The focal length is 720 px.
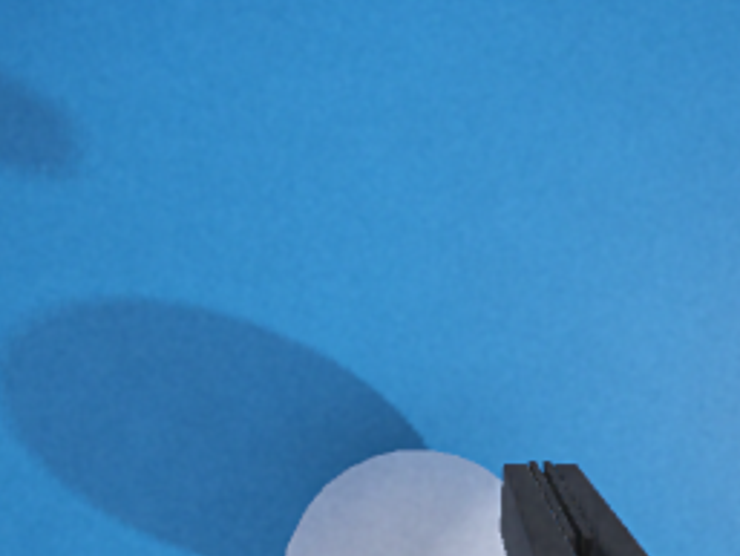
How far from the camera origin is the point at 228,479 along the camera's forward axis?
202 mm

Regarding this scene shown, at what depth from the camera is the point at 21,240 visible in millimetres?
184

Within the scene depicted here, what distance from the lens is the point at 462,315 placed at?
195 millimetres

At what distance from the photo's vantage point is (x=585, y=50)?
0.180 m

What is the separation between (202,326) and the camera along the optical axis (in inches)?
7.54
